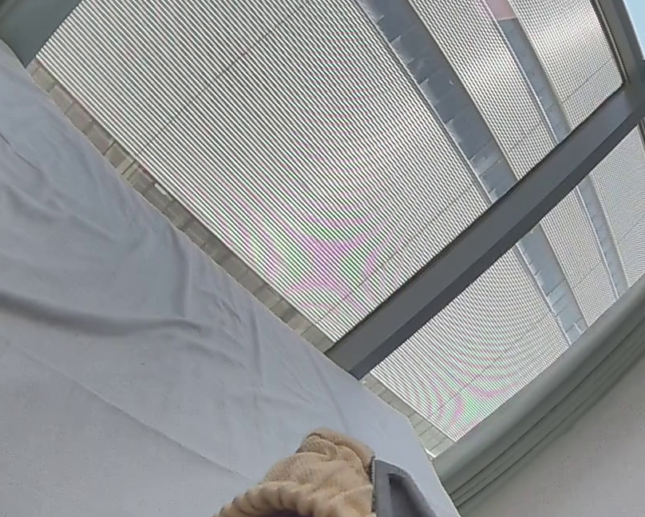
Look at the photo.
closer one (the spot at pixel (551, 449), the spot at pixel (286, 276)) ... The spot at pixel (286, 276)
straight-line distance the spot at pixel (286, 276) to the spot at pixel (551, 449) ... 1.5 m
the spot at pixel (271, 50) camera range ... 1.1 m
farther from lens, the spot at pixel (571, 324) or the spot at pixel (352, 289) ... The spot at pixel (571, 324)
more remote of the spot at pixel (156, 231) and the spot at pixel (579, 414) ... The spot at pixel (579, 414)
